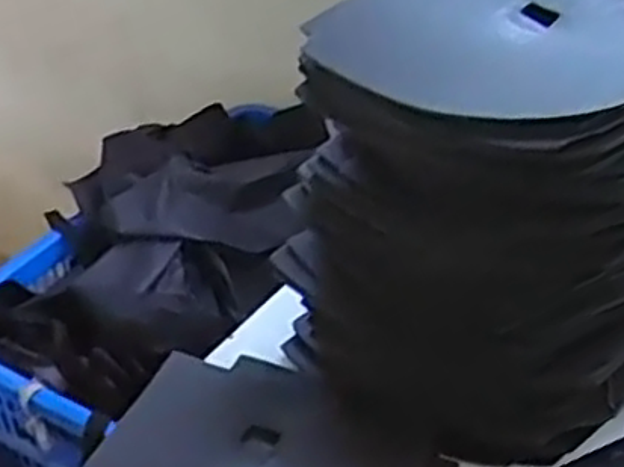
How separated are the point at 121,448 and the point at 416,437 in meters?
0.210

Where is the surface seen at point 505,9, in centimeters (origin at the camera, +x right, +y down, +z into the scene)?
(13.5, -15.6, 66.8)

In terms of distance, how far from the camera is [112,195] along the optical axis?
3.761ft

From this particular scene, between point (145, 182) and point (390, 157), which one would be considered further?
point (145, 182)

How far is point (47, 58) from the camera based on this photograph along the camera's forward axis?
1.615 m

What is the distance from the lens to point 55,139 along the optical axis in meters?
1.701

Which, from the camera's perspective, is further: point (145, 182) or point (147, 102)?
point (147, 102)

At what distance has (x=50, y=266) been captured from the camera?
3.729 ft

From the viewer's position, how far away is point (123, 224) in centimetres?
111.9

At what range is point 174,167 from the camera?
117.5 cm

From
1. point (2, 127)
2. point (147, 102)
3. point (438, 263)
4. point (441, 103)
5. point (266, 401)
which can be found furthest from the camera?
point (2, 127)

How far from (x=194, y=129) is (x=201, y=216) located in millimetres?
200

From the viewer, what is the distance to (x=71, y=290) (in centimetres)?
110.0

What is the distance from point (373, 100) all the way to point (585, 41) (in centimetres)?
14.3

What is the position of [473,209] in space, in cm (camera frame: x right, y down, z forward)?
(10.4, -1.6, 61.0)

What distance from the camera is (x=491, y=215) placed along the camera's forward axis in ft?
1.987

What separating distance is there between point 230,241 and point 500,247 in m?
0.562

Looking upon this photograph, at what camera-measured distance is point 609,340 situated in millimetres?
654

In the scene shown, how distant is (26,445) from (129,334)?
6.72 inches

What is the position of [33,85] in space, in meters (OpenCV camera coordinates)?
(-0.460, -0.245, 1.667)

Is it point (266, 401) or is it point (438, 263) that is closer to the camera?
point (438, 263)

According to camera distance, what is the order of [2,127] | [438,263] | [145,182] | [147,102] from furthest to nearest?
1. [2,127]
2. [147,102]
3. [145,182]
4. [438,263]

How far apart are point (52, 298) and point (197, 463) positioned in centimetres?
46.9
